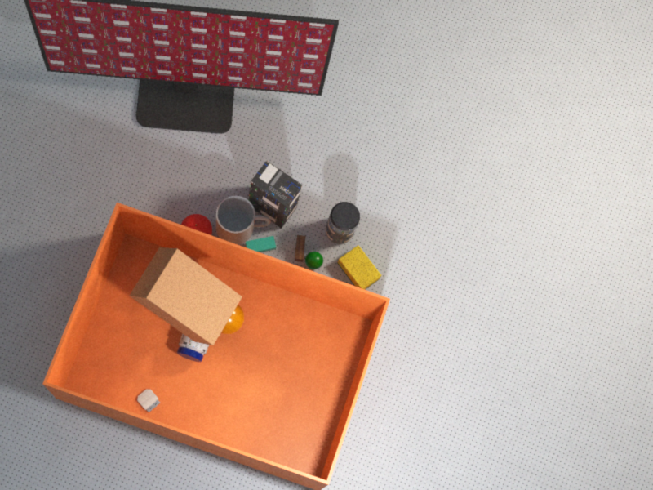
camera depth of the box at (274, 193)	8.4 ft
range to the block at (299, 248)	8.8 ft
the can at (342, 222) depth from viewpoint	8.6 ft
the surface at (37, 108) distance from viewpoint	9.0 ft
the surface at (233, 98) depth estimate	9.2 ft
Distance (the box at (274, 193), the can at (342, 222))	0.5 ft
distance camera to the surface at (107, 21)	7.9 ft
